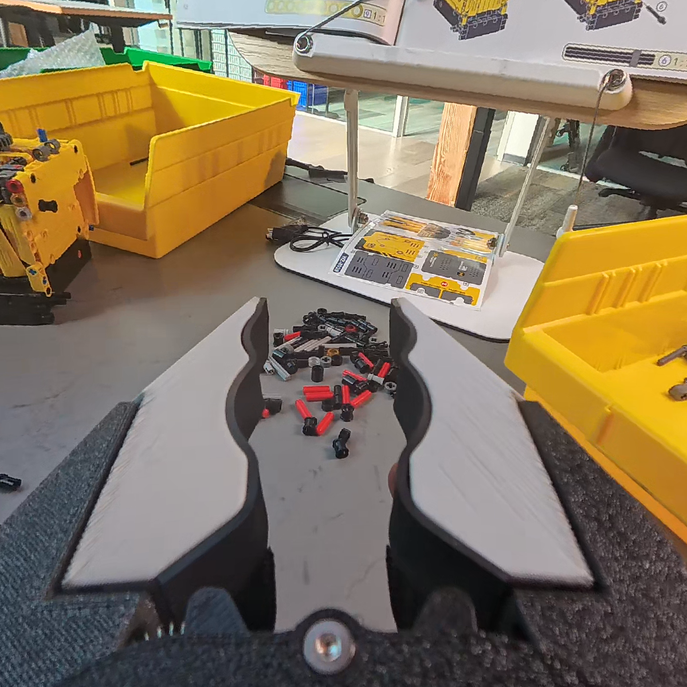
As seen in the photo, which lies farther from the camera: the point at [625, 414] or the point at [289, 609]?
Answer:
point at [625, 414]
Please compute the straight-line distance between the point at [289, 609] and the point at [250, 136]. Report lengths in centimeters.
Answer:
43.4
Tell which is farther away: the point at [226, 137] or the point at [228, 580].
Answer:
point at [226, 137]
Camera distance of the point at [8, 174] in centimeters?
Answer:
26.2
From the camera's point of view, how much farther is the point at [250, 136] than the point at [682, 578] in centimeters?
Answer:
40.5
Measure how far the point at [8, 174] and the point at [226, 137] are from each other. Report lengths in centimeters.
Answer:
20.5
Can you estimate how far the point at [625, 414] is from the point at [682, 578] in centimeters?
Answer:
16.3
